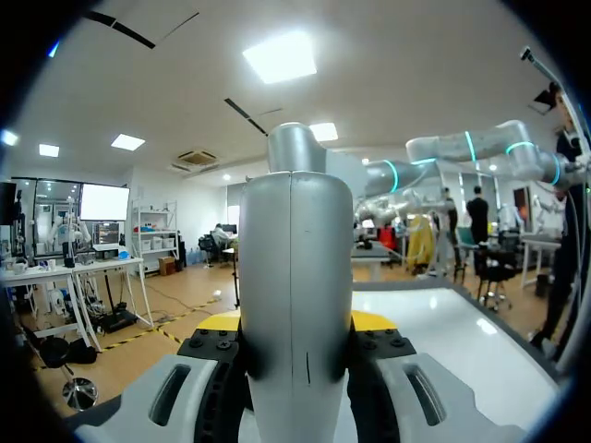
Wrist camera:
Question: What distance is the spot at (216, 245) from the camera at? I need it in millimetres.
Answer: Close to 4934 millimetres.

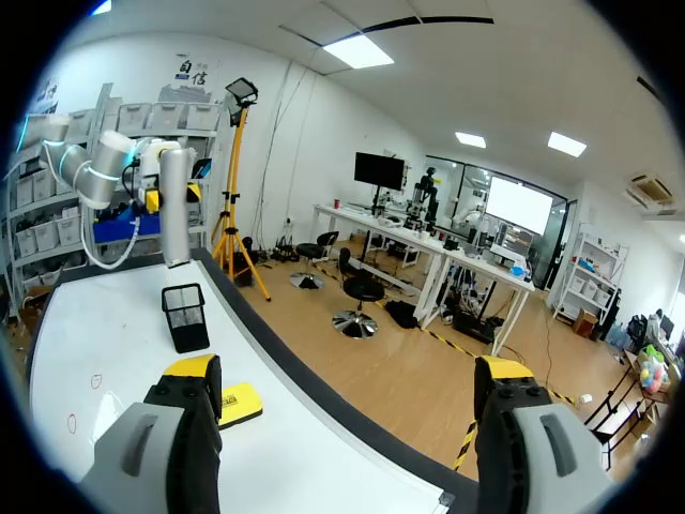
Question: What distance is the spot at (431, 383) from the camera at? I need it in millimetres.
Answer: Close to 1292 millimetres.

